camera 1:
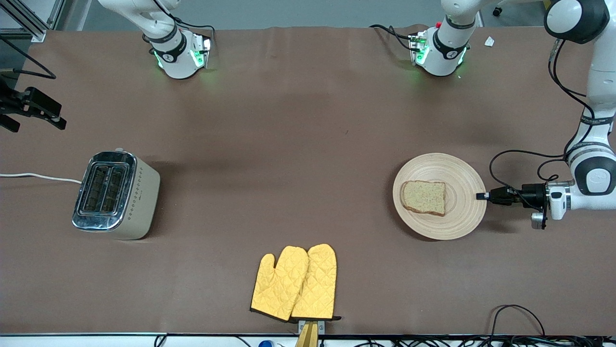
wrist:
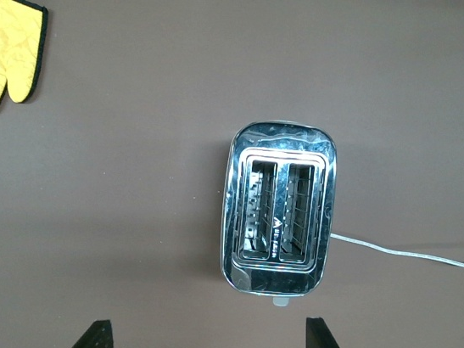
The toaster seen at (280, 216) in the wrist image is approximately 0.157 meters in width.
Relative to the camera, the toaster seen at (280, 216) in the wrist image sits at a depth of 0.468 meters.
